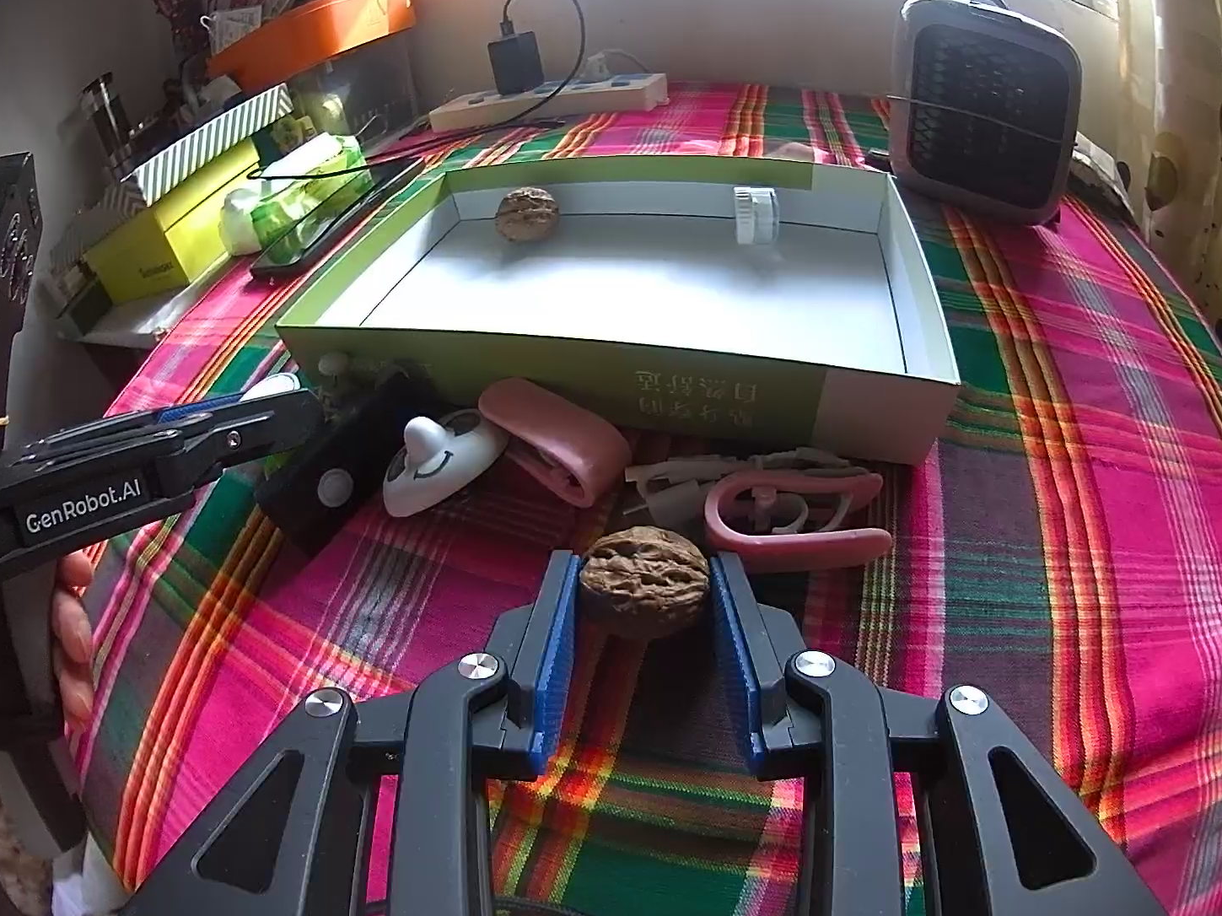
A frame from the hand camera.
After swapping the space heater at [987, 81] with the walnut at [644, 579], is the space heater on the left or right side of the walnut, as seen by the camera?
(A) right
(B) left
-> (B)
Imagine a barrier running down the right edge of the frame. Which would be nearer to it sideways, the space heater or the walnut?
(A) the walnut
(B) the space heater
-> (B)
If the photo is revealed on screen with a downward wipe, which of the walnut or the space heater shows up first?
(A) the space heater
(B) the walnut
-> (A)
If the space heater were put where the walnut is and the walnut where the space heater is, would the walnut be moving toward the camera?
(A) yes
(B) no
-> (B)
